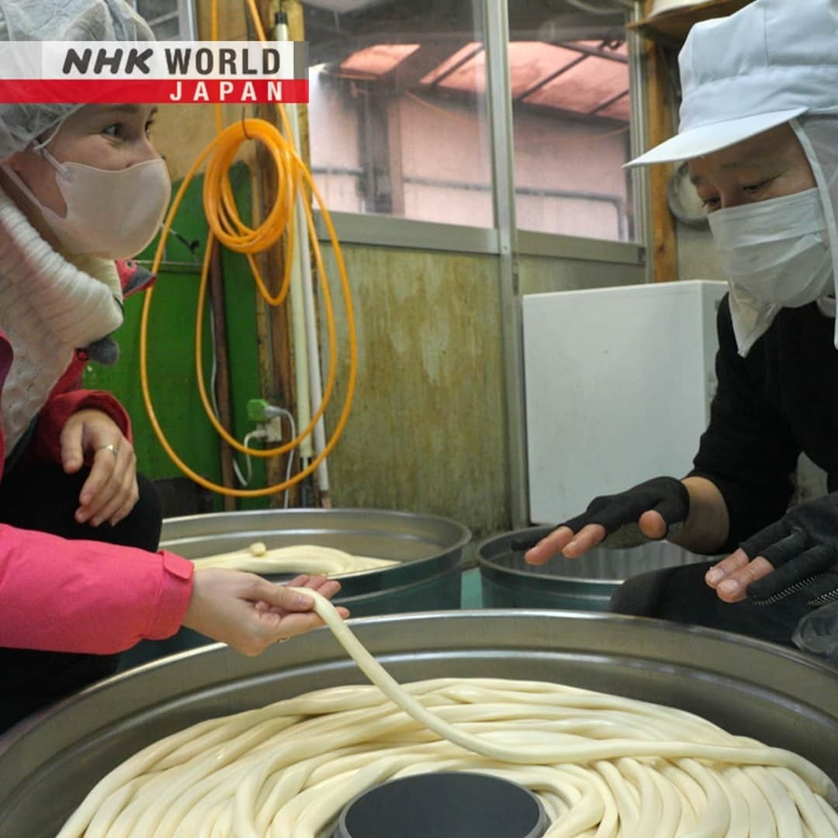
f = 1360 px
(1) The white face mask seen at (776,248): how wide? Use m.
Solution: 0.16 m
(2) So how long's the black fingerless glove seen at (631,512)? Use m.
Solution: 0.22 m
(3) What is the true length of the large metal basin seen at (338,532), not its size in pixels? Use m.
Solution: 0.48 m
